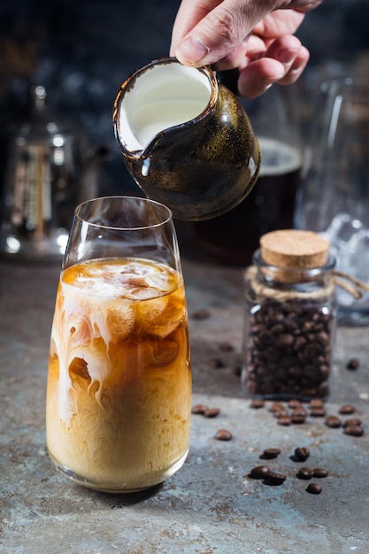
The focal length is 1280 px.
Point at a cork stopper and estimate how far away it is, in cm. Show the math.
Pixel: (294, 250)
Opposite edges: (260, 249), (328, 252)
Apparent span = √((328 - 260)² + (252 - 249)²) = 68 px
Real span ≈ 3.8 cm
Depth = focal length × real span / apparent span = 1280 × 3.8 / 68 = 71.5 cm
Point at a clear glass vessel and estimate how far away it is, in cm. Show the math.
Pixel: (120, 350)
Opposite edges: (118, 491), (123, 199)
Apparent span = √((123 - 118)² + (491 - 199)²) = 292 px
Real span ≈ 14.0 cm
Depth = focal length × real span / apparent span = 1280 × 14.0 / 292 = 61.4 cm
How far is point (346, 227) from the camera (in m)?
0.858
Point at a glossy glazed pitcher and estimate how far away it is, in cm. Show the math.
Pixel: (186, 139)
Opposite edges: (138, 70), (232, 206)
Apparent span = √((232 - 138)² + (206 - 70)²) = 165 px
Real span ≈ 7.8 cm
Depth = focal length × real span / apparent span = 1280 × 7.8 / 165 = 60.5 cm
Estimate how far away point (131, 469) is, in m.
0.621
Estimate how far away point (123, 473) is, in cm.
62.2
